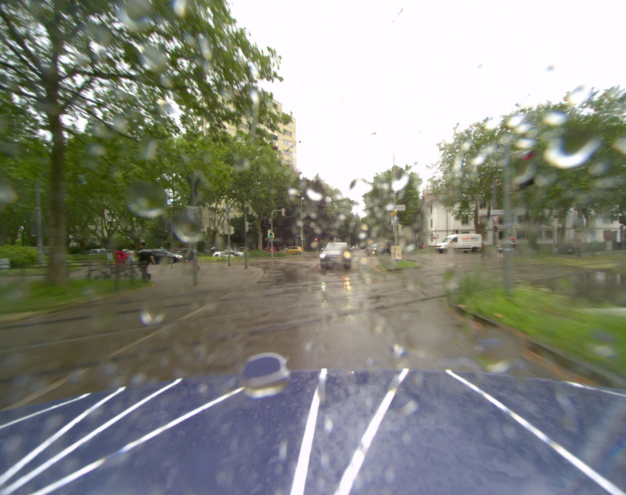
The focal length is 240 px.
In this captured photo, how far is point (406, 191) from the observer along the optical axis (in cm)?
5094

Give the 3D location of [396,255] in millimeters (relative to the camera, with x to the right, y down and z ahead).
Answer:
(5303, 520, 14969)

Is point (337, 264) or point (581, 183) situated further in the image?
point (581, 183)

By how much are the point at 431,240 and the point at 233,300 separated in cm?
5218

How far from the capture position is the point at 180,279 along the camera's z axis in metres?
12.8

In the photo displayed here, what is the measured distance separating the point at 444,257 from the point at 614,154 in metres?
18.1

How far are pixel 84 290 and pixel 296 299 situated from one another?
24.8ft

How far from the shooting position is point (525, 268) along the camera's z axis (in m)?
12.4

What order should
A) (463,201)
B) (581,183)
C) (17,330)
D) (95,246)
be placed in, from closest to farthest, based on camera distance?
(17,330)
(581,183)
(463,201)
(95,246)

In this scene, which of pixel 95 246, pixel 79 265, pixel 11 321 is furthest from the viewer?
pixel 95 246

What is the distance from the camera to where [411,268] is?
44.8ft

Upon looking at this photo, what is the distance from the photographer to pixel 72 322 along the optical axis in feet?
19.4

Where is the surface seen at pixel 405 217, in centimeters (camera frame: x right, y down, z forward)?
(2023, -657, 5175)

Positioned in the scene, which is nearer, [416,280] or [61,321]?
[61,321]

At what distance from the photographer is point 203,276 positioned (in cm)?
1322

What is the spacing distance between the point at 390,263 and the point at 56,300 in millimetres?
14081

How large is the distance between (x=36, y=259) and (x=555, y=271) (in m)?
32.6

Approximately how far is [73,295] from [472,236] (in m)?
37.3

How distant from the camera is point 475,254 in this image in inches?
1226

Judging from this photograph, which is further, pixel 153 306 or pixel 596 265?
pixel 596 265

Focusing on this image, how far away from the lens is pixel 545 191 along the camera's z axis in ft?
80.5

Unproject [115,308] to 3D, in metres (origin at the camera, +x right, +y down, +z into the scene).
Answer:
(-5.61, 1.72, 7.22)

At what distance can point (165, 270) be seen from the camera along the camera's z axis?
16297 mm
